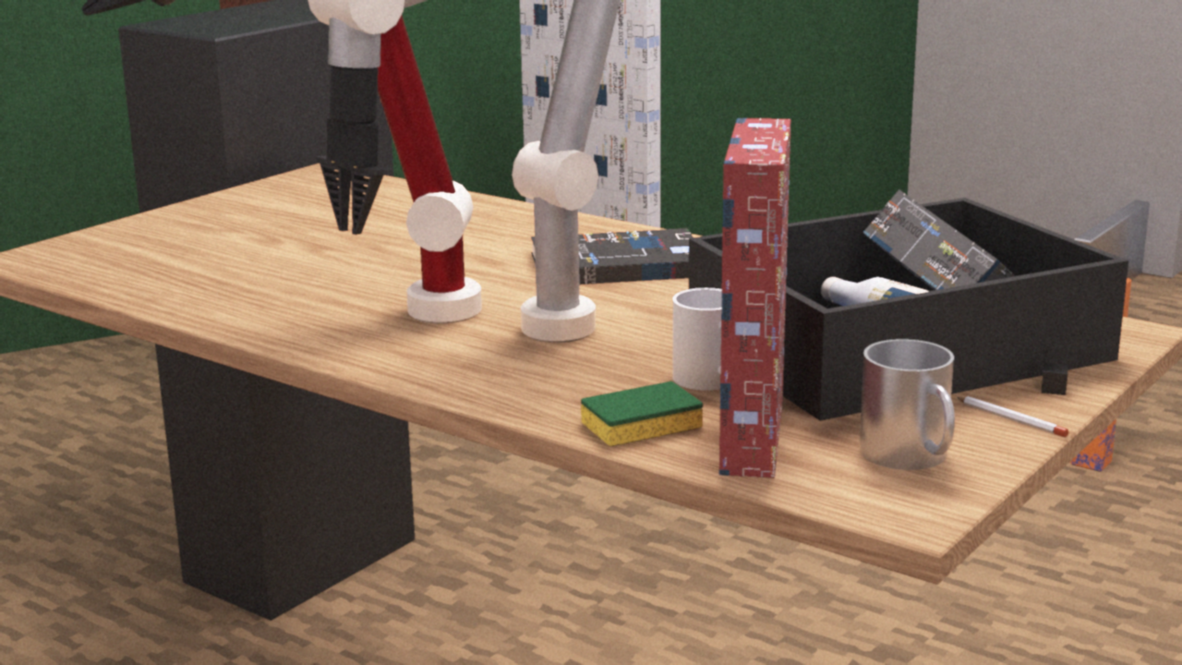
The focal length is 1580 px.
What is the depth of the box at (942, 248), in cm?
184.3
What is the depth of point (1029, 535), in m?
3.238
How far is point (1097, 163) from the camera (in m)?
4.812
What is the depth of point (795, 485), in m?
1.519
